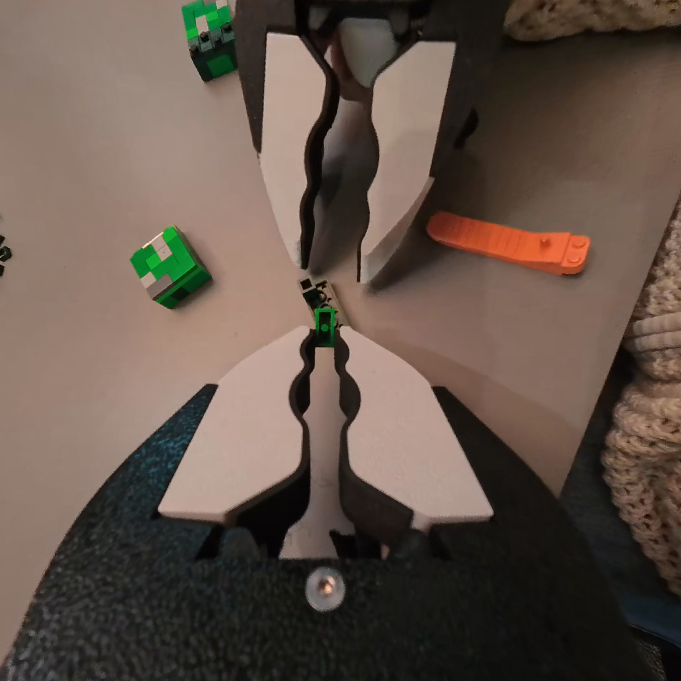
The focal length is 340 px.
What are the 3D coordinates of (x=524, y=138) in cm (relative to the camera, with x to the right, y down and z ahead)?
(9.8, -10.7, 19.3)

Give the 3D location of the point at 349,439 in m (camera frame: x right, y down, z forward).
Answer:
(0.002, 0.024, 0.078)

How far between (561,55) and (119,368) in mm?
308

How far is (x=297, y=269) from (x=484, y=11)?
0.124m

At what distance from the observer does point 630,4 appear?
0.182 m

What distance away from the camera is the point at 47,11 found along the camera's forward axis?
286mm

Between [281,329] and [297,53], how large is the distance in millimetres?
118

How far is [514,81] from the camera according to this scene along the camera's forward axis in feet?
0.666

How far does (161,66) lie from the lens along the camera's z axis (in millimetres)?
250

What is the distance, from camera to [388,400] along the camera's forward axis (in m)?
0.091

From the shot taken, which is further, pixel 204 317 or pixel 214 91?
pixel 214 91

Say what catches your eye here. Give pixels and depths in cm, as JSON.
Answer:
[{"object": "bright green brick", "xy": [324, 330], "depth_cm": 13.8}]

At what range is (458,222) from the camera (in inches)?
7.08

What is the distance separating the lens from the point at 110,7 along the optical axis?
27.5 centimetres

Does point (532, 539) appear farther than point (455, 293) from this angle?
No

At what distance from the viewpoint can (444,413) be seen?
8.7cm

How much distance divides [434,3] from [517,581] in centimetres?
16.4

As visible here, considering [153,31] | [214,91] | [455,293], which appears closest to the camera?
[455,293]
